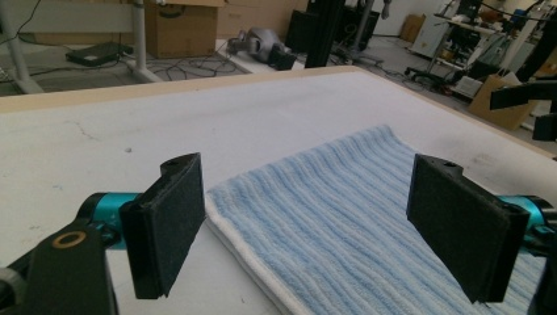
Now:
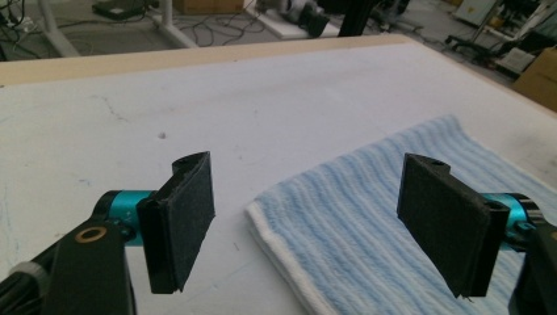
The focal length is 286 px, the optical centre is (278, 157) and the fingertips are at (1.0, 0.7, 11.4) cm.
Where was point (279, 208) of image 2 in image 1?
[227, 198]
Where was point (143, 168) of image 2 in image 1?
[111, 176]
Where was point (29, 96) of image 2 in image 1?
[6, 123]
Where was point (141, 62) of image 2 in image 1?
[110, 94]
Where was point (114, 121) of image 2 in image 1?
[86, 140]
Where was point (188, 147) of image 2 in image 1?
[151, 158]
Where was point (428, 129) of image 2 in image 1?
[363, 135]
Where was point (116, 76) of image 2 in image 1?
[87, 106]
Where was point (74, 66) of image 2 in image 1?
[48, 99]
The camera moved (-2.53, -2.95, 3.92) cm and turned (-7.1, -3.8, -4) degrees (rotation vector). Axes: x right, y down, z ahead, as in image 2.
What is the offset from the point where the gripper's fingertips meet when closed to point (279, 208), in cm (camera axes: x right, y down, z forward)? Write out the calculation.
Same point in image 1: (227, 198)
Lens distortion: small
With the camera's turn undone = (227, 198) rotated by (7.1, 3.8, 4) degrees = (245, 159)
Parallax in y = 159 − 208 = -49 px
Pixels from centre = 159 − 157 = 2 px
Depth = (focal length × move down − pixels from centre × move ahead) / parallax = (286 × (-2.95) − 2 × 3.92) / (-49) = (-843.7 − 7.84) / (-49) = -851.54 / (-49) = 17.4 cm
Right of the camera = (x − centre x) × depth / focal length = (279 − 278) × 17.4 / 286 = 0.1 cm
Down from the camera = (y − centre y) × depth / focal length = (208 − 157) × 17.4 / 286 = 3.1 cm
From the fingertips = (right, down, depth) − fingertips = (0.1, 3.1, 17.4) − (1.0, 0.7, 11.4) = (-0.9, 2.4, 6.0) cm
Between the fingers? no
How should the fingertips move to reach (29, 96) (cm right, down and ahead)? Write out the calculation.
Same point in image 1: (6, 123)
Lens distortion: small
With the camera's turn undone = (6, 123) rotated by (7.1, 3.8, 4) degrees = (38, 72)
Parallax in y = 72 − 96 = -24 px
Pixels from centre = 72 − 157 = -85 px
Depth = (focal length × move down − pixels from centre × move ahead) / parallax = (286 × (-2.95) − (-85) × 3.92) / (-24) = (-843.7 − (-333.2)) / (-24) = -510.5 / (-24) = 21.3 cm
Right of the camera ≈ -18.8 cm
Down from the camera ≈ -4.6 cm
From the fingertips = (right, down, depth) − fingertips = (-18.8, -4.6, 21.3) − (1.0, 0.7, 11.4) = (-19.8, -5.3, 9.9) cm
Between the fingers? no
